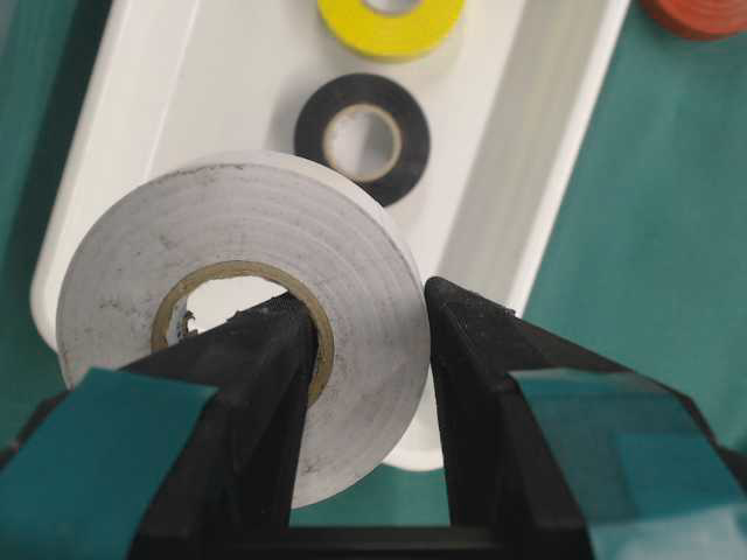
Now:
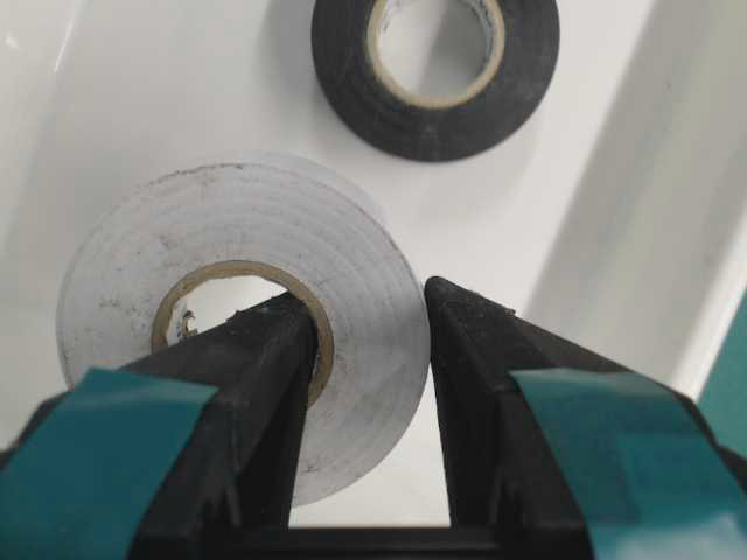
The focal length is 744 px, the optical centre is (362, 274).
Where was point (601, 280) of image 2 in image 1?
[471, 273]
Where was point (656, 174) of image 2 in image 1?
[497, 209]
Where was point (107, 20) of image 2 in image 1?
[176, 140]
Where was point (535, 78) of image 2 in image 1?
[419, 162]
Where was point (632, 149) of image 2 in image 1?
[484, 196]
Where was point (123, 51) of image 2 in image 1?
[185, 158]
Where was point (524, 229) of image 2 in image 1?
[425, 246]
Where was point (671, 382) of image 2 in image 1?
moved
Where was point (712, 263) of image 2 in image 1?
[518, 258]
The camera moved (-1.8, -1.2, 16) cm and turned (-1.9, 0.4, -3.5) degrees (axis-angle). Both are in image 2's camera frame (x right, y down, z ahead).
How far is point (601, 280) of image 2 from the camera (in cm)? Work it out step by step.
Same point in image 1: (471, 273)
Lens distortion: small
Corrected for the turn = (471, 273) rotated by (1.9, -0.4, 3.5) degrees = (466, 255)
Parallax in x = 466 - 601 = -135 px
Pixels from centre = 466 - 362 = 104 px
Depth = (focal length × move right - pixels from centre × move ahead) / parallax = (744 × (-1.8) - 104 × 16) / (-135) = (-1339.2 - 1664) / (-135) = -3003.2 / (-135) = 22.2 cm
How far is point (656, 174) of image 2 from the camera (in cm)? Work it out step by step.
Same point in image 1: (497, 209)
Lens distortion: small
Corrected for the turn = (497, 209) rotated by (1.9, -0.4, 3.5) degrees = (497, 192)
Parallax in x = 497 - 656 = -159 px
Pixels from centre = 497 - 362 = 135 px
Depth = (focal length × move right - pixels from centre × move ahead) / parallax = (744 × (-1.8) - 135 × 16) / (-159) = (-1339.2 - 2160) / (-159) = -3499.2 / (-159) = 22.0 cm
